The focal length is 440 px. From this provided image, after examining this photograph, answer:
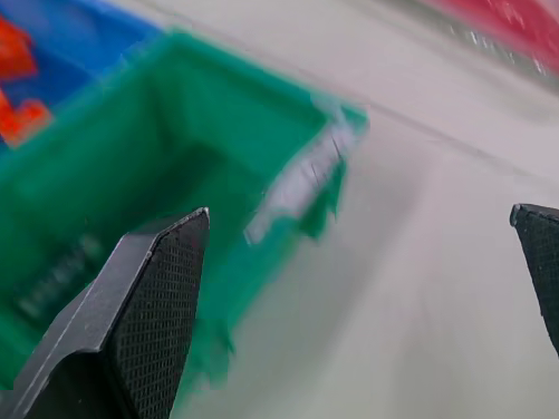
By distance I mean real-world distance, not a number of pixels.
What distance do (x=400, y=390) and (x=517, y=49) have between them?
292 millimetres

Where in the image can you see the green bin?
(166, 171)

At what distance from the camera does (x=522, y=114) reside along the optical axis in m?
0.31

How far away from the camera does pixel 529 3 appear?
343 mm

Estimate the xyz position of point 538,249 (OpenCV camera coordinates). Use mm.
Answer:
(54, 8, 89)

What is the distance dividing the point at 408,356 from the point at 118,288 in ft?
0.56

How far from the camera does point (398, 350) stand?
205mm

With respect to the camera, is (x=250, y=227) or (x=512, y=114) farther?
(x=512, y=114)

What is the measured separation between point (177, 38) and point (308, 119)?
8.3 centimetres

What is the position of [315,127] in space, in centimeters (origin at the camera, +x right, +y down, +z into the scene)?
(1.8, -4.0, 21.5)

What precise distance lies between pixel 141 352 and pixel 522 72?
0.36 m

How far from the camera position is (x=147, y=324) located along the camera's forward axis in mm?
67

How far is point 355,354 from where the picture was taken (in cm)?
20.6

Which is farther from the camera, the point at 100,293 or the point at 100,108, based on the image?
the point at 100,108

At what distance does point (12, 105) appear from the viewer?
286mm

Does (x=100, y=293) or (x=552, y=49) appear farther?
(x=552, y=49)

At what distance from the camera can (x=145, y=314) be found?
6.7cm

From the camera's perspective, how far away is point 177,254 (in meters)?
0.08
